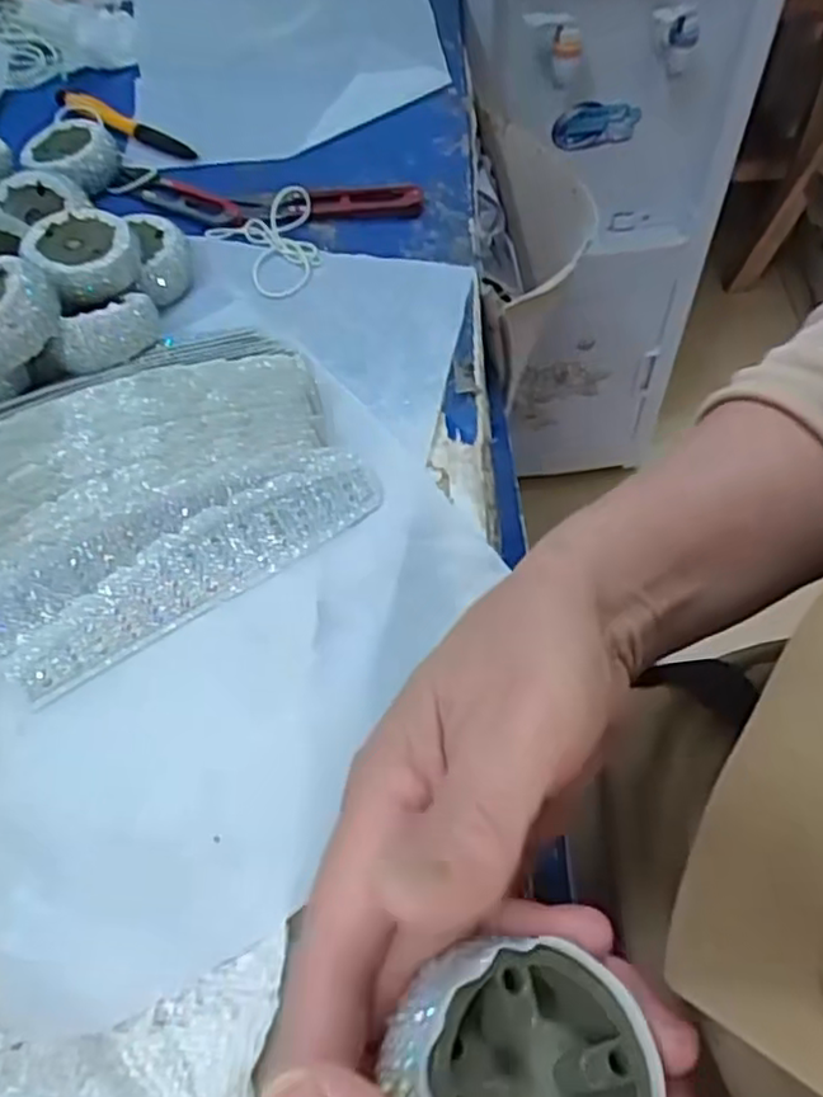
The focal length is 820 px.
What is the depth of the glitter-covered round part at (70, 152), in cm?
47.8
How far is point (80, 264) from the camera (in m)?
0.383
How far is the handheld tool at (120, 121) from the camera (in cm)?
51.2
